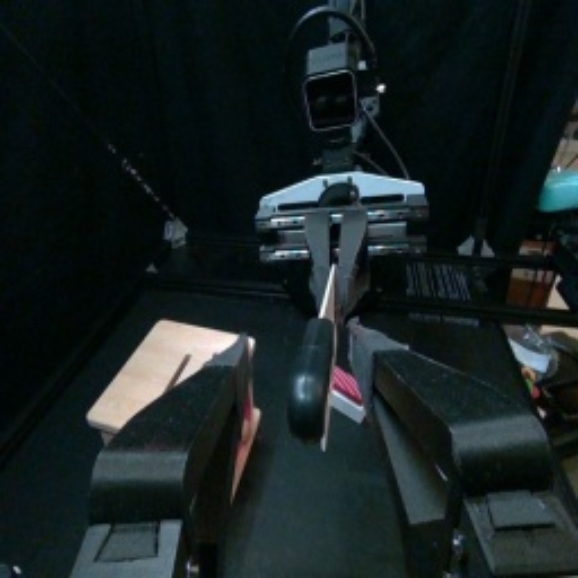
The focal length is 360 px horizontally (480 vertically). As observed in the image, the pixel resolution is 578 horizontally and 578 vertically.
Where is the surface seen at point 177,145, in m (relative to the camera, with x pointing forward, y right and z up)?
(0.864, -0.276, 0.269)

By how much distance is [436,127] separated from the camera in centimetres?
76.1

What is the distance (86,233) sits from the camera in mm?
635

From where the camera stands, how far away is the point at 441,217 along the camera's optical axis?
0.840 metres

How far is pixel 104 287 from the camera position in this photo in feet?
2.264

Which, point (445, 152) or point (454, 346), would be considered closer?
point (454, 346)

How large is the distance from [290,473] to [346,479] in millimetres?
73

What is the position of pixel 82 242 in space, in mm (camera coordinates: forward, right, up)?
(627, -370, 66)

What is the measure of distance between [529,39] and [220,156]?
0.668 m

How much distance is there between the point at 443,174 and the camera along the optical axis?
79.9 cm

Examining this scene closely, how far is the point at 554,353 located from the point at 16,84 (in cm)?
119.4

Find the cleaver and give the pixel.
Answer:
(312, 380)

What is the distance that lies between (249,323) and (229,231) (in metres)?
0.309

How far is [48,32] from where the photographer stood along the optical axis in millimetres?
539

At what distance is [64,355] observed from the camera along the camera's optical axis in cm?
60.0

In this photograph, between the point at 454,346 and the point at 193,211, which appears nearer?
the point at 454,346

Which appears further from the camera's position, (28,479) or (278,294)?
(278,294)

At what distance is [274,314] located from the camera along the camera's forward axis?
0.708m
